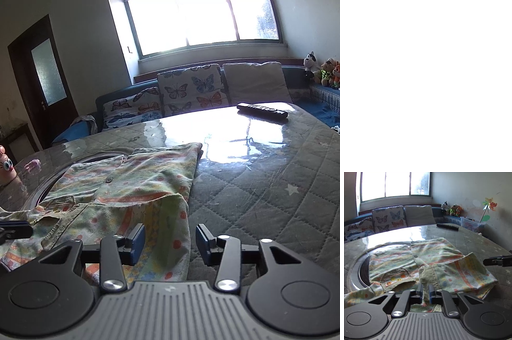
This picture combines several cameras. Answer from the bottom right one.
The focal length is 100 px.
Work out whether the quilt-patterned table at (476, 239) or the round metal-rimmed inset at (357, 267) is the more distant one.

The quilt-patterned table.

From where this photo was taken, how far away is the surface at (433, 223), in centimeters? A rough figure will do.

About 191 cm.

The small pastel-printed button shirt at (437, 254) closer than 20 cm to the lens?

Nope.

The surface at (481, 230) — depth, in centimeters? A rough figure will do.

About 143 cm.

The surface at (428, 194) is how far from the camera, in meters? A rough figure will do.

About 2.56 m.

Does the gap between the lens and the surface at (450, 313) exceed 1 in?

Yep.

